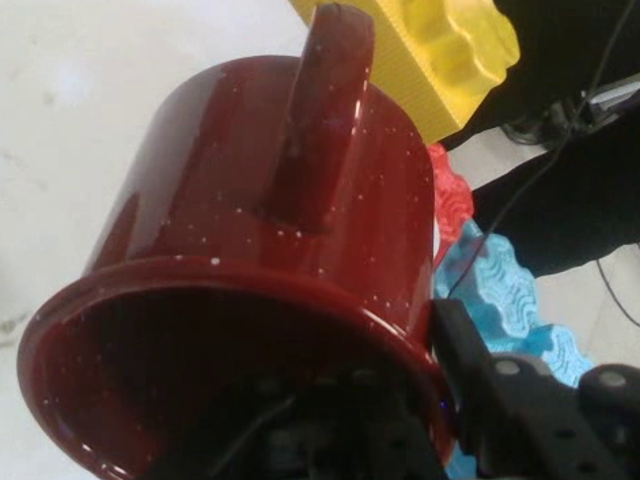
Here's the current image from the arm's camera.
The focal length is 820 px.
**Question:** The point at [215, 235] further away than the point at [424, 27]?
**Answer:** No

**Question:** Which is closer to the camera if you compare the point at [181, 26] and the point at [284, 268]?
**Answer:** point at [284, 268]

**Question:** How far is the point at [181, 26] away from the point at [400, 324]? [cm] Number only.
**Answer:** 35.3

